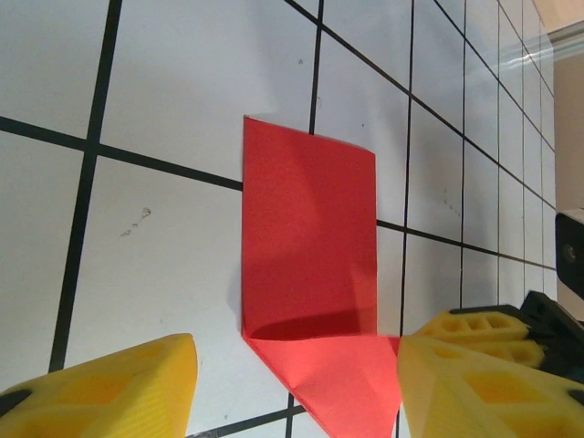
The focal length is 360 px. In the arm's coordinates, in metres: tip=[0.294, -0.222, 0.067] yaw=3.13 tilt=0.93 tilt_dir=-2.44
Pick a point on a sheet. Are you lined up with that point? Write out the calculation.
Sheet: at (310, 237)
Where the gripper would land if lowered vertically: (183, 322)
Error right in the image ≈ 0.068 m
Error up in the image ≈ 0.034 m
Image right, in the arm's axes = (cos(yaw), sin(yaw)) = (cos(3.13), sin(3.13)) = (-1.000, 0.012)
Image up, in the arm's axes = (-sin(yaw), cos(yaw)) = (-0.012, -1.000)
Move = error right * image right + error up * image up = 0.068 * (-1.000, 0.012) + 0.034 * (-0.012, -1.000) = (-0.068, -0.033) m
New position = tip + move = (0.294, -0.222) + (-0.068, -0.033) = (0.226, -0.255) m
Distance to move = sqrt((-0.068)^2 + (-0.033)^2) = 0.076 m
Lined up (within 0.02 m)? 0.076 >= 0.02, so no
